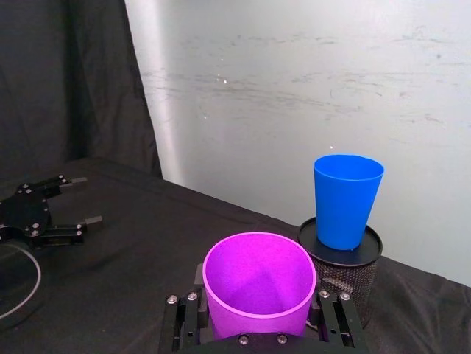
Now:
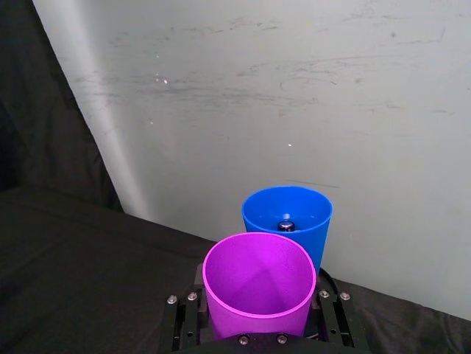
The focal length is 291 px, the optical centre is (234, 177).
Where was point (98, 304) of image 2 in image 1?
[169, 247]
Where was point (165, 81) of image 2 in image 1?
[224, 81]
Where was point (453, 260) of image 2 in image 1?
out of view
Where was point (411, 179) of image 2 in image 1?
[443, 187]
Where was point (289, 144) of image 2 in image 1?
[331, 147]
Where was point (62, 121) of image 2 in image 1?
[129, 107]
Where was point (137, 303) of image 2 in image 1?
[202, 250]
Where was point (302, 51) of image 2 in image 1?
[354, 65]
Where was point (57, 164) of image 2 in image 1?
[119, 144]
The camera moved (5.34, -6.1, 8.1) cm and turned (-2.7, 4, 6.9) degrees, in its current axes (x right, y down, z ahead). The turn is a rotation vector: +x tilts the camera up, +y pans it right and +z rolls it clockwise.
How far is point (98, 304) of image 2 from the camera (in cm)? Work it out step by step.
Match in image 1: (169, 247)
Lens distortion: small
Corrected for the turn = (169, 247) rotated by (2.7, -4, -6.9) degrees = (156, 242)
Shift in y = 242 − 304 = -62 px
Pixels from centre = 242 − 177 = 65 px
Depth = (focal length × move down − pixels from centre × move ahead) / shift = (291 × (-6.1) − 65 × 8.1) / (-62) = (-1775.1 − 526.5) / (-62) = -2301.6 / (-62) = 37.1 cm
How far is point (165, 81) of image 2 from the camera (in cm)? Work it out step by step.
Match in image 1: (224, 81)
Lens distortion: small
Corrected for the turn = (224, 81) rotated by (2.7, -4, -6.9) degrees = (191, 68)
Shift in x = 191 − 165 = 26 px
Pixels from centre = 191 − 234 = -43 px
Depth = (focal length × move right − pixels from centre × move ahead) / shift = (291 × 5.34 − (-43) × 8.1) / 26 = (1553.94 − (-348.3)) / 26 = 1902.24 / 26 = 73.2 cm
